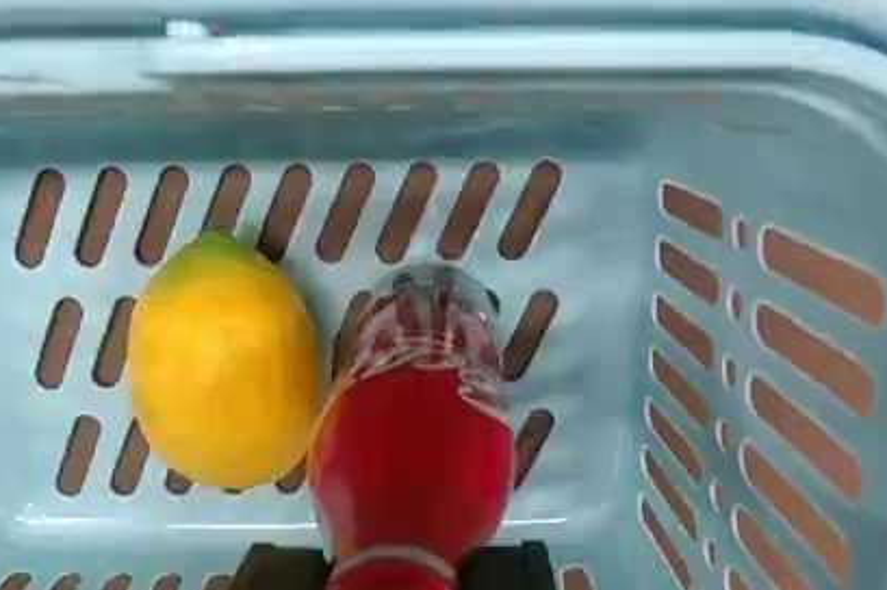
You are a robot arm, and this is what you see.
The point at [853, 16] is 7.0 in above the work surface.
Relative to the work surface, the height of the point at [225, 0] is 7.0 in.
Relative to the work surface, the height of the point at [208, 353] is 2.2 in.
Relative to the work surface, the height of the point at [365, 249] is 0.0 in.
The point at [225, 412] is 2.2 in above the work surface.
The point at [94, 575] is 0.9 in above the work surface.
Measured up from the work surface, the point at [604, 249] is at 0.0 in.
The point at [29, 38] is 6.7 in above the work surface.
